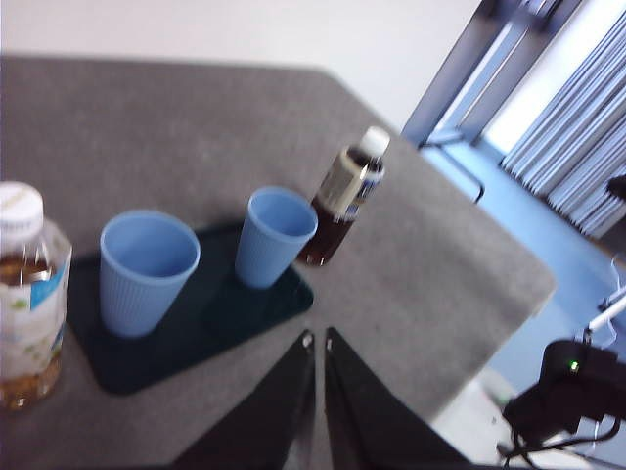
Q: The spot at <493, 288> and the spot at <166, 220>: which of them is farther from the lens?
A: The spot at <493, 288>
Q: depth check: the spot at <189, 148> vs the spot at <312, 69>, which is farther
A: The spot at <312, 69>
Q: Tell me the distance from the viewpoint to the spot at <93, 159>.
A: Around 0.599 m
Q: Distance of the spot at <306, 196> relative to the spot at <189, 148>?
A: Around 0.203 m
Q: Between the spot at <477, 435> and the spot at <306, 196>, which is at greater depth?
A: The spot at <306, 196>
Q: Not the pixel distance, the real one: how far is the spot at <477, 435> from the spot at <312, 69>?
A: Around 0.941 m
